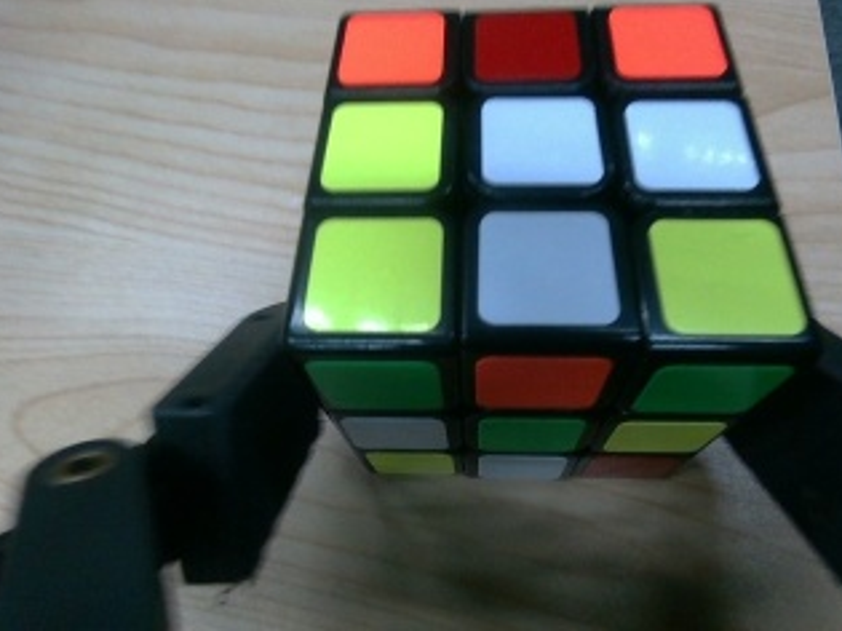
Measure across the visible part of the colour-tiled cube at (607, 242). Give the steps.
Physical size ~ 5.2 cm
Edge pixels: (301, 249), (787, 238)
Size in pixels = sqrt((787 - 301)**2 + (249 - 238)**2) = 486 px
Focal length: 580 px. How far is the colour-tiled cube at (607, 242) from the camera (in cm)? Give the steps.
Distance from the camera = focal length * physical size / size in pixels = 580 * 5.2 / 486 = 6.2 cm
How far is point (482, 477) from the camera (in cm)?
10.8
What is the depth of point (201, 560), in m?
0.07
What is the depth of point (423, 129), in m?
0.07
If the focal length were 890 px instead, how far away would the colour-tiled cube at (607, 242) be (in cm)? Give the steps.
Distance from the camera = focal length * physical size / size in pixels = 890 * 5.2 / 486 = 9.5 cm
